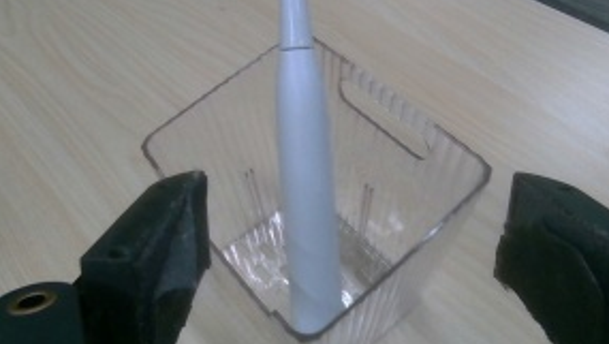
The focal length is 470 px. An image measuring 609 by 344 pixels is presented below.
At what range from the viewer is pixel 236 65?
0.376m

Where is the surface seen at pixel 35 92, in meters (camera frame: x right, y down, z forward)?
(-0.212, -0.062, 0.367)

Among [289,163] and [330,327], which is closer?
[330,327]

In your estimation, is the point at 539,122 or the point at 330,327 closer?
the point at 330,327

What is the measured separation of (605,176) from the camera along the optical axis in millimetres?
297

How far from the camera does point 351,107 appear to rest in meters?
0.214

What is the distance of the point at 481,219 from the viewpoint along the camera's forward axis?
28.2 cm

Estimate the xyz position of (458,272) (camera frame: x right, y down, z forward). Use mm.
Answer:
(88, 57, 263)

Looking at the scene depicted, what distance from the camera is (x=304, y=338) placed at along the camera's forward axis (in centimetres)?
14.1

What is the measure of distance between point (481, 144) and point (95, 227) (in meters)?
0.259

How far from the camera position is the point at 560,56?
1.200 feet

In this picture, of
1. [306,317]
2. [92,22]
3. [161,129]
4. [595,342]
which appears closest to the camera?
[595,342]

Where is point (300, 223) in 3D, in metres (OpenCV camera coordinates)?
(-0.002, 0.023, 0.207)

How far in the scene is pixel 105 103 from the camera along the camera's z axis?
1.168 feet

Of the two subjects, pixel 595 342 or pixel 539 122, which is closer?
pixel 595 342

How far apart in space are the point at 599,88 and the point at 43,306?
38.9 centimetres

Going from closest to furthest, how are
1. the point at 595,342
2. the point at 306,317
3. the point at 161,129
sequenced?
1. the point at 595,342
2. the point at 161,129
3. the point at 306,317

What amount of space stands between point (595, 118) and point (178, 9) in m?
0.355

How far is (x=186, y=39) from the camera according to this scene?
0.398 meters

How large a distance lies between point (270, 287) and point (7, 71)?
0.973ft

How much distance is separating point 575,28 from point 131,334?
0.431 meters

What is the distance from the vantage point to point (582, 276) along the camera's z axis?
7.4 centimetres

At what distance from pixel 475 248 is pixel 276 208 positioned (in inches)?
4.73
